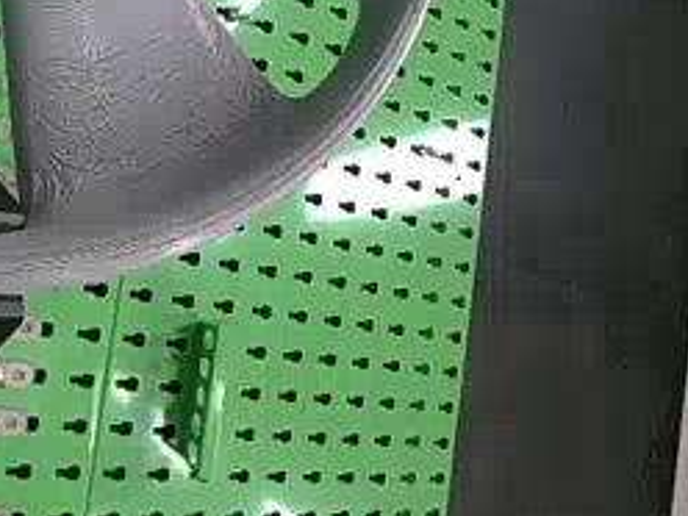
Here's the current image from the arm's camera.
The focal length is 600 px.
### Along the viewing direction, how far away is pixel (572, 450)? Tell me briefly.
Measured from the camera, pixel (572, 450) is 109.1 centimetres away.

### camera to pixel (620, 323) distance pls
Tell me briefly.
From the viewpoint of this photo, pixel (620, 323) is 114.9 centimetres away.

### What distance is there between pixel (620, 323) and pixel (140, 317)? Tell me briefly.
The distance from pixel (620, 323) to pixel (140, 317) is 87.9 centimetres.

